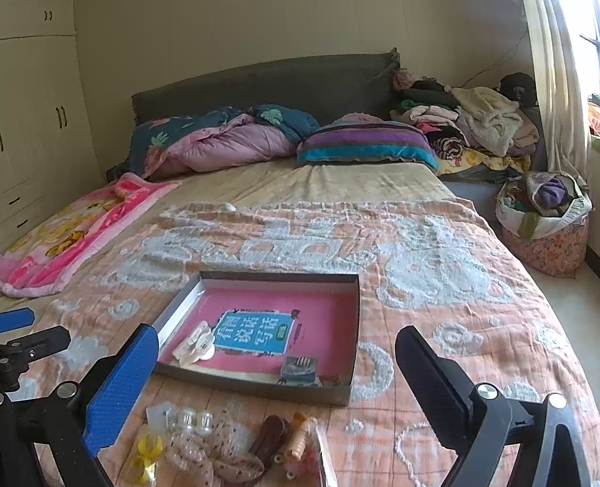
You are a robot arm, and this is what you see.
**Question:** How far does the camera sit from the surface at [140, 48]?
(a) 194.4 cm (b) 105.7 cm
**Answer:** a

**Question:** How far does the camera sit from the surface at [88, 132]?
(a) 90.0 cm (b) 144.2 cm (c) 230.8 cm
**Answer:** c

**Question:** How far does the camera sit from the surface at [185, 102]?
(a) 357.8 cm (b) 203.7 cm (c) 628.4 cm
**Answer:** b

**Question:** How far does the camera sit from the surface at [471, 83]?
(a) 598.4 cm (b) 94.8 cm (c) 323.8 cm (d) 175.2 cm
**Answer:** d

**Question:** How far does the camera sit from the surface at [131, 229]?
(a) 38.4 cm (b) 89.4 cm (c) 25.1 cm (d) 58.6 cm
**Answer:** b

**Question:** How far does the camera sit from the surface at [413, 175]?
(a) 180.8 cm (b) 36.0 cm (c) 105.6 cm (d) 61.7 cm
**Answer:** c

